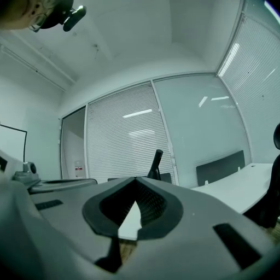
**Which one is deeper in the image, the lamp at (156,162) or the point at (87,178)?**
point at (87,178)

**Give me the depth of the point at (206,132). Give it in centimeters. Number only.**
86.7

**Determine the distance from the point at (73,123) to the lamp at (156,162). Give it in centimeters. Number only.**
212.3

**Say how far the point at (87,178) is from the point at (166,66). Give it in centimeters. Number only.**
228.9

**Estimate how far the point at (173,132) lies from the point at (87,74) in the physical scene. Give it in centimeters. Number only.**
251.1

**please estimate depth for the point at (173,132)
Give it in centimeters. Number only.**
96.8

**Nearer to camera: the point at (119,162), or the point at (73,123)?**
point at (119,162)

